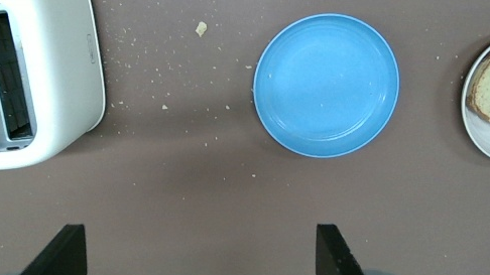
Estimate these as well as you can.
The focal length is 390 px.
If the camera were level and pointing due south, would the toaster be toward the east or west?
East.

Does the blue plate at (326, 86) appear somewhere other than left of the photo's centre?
Yes.

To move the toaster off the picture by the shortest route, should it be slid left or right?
Left.

